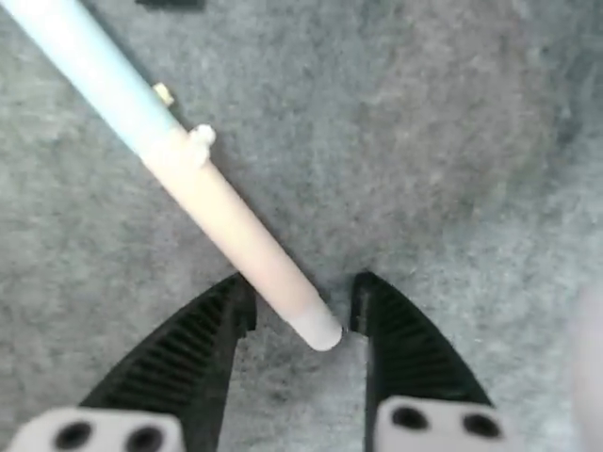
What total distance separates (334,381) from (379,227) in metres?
0.053

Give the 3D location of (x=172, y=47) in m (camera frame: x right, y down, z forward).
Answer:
(-0.031, -0.041, 0.098)

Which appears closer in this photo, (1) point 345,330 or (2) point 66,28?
(2) point 66,28

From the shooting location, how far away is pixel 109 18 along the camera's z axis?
0.312 feet

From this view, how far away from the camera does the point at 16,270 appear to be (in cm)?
11.9

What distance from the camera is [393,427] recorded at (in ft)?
0.249

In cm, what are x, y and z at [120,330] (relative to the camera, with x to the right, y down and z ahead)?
(-5.6, 3.1, 12.7)

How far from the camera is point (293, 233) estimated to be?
0.119 metres

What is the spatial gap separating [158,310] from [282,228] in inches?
1.73

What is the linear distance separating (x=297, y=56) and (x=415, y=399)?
7.9 cm

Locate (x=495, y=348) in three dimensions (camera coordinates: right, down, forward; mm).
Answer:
(59, 39, 136)

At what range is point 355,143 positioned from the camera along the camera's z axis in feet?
0.357

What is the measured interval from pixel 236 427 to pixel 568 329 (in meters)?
0.111

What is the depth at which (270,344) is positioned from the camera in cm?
12.9

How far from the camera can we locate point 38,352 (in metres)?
0.131

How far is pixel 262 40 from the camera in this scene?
9.8 cm

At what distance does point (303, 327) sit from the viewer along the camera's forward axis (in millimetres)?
118

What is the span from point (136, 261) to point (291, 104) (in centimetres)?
6.1

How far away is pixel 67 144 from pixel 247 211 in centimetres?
4.6

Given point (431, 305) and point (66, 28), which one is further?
point (431, 305)

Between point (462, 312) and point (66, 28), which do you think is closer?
point (66, 28)
